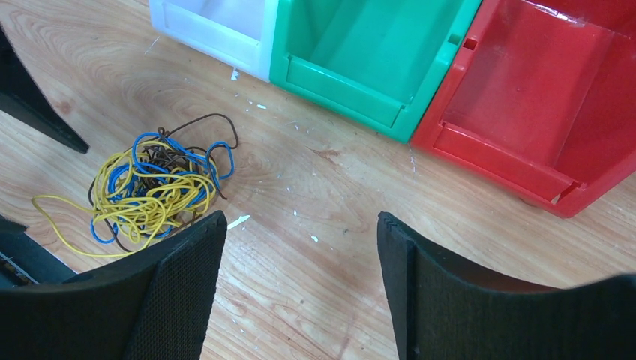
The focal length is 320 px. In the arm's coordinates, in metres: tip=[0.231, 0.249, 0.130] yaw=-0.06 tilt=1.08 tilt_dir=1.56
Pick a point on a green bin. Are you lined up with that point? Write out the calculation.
Green bin: pixel (363, 52)
Spot straight below the gripper: (323, 231)
Offset right in the picture ≈ 0.037 m
Offset up in the picture ≈ 0.155 m
Picture right, in the arm's axes = (cos(yaw), sin(yaw)) = (cos(-0.06), sin(-0.06)) = (0.998, -0.060)
Picture up, in the arm's axes = (-sin(yaw), cos(yaw)) = (0.060, 0.998)
Move = offset right · picture right + offset up · picture up = 0.037 · (0.998, -0.060) + 0.155 · (0.060, 0.998) = (0.046, 0.152) m
Goal = tip + move = (0.231, 0.249) + (0.046, 0.152) = (0.277, 0.401) m
Distance to move = √(0.046² + 0.152²) = 0.159 m
Lined up (within 0.02 m)? 0.159 ≥ 0.02, so no
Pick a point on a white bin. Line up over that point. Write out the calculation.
White bin: pixel (223, 28)
Spot straight below the gripper: (323, 231)
Offset right in the picture ≈ -0.075 m
Offset up in the picture ≈ 0.159 m
Picture right, in the arm's axes = (cos(yaw), sin(yaw)) = (cos(-0.06), sin(-0.06)) = (0.998, -0.060)
Picture up, in the arm's axes = (-sin(yaw), cos(yaw)) = (0.060, 0.998)
Move = offset right · picture right + offset up · picture up = -0.075 · (0.998, -0.060) + 0.159 · (0.060, 0.998) = (-0.065, 0.163) m
Goal = tip + move = (0.231, 0.249) + (-0.065, 0.163) = (0.166, 0.412) m
Distance to move = √((-0.065)² + 0.163²) = 0.175 m
Lined up before moving (within 0.02 m)? 0.175 ≥ 0.02, so no
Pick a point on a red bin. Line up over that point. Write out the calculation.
Red bin: pixel (529, 119)
Spot straight below the gripper: (323, 231)
Offset right in the picture ≈ 0.168 m
Offset up in the picture ≈ 0.088 m
Picture right, in the arm's axes = (cos(yaw), sin(yaw)) = (cos(-0.06), sin(-0.06)) = (0.998, -0.060)
Picture up, in the arm's axes = (-sin(yaw), cos(yaw)) = (0.060, 0.998)
Move = offset right · picture right + offset up · picture up = 0.168 · (0.998, -0.060) + 0.088 · (0.060, 0.998) = (0.173, 0.078) m
Goal = tip + move = (0.231, 0.249) + (0.173, 0.078) = (0.404, 0.327) m
Distance to move = √(0.173² + 0.078²) = 0.190 m
Lined up before moving (within 0.02 m)? 0.190 ≥ 0.02, so no
